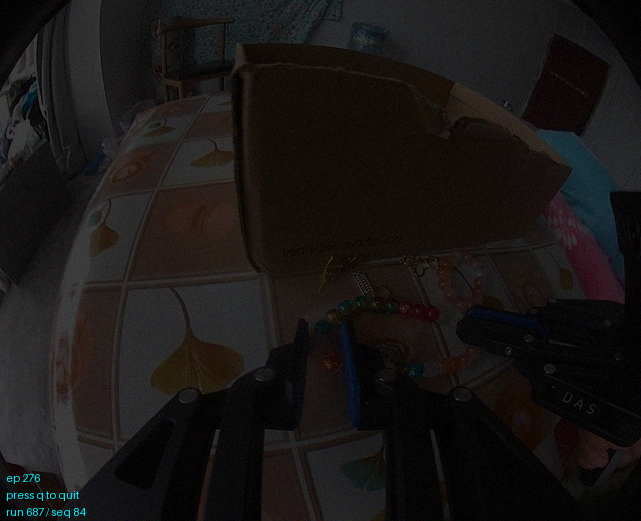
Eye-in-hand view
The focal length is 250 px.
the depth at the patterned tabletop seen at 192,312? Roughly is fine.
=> 12 centimeters
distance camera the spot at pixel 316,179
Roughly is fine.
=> 9 centimeters
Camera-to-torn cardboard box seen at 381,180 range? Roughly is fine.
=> 10 centimeters
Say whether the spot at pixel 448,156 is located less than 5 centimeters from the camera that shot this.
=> no
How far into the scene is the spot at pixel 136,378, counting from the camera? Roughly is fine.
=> 9 centimeters
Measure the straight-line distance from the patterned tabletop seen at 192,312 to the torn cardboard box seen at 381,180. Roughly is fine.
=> 12 centimeters
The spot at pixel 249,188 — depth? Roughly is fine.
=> 9 centimeters
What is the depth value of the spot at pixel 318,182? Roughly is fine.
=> 10 centimeters
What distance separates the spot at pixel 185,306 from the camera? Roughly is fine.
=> 13 centimeters
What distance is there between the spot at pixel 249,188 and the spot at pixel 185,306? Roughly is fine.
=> 8 centimeters
